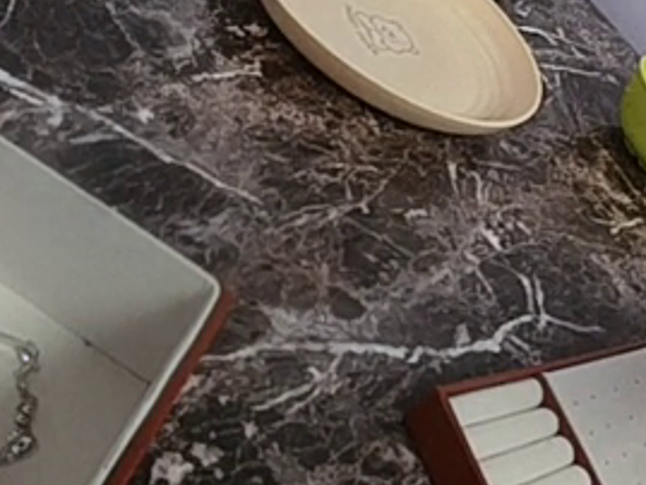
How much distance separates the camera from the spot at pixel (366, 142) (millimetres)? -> 411
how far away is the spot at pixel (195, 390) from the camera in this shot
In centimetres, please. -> 27.5
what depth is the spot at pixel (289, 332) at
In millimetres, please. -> 311
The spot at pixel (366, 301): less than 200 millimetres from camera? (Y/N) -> N.
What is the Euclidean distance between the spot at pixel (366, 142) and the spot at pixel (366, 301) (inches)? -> 4.0
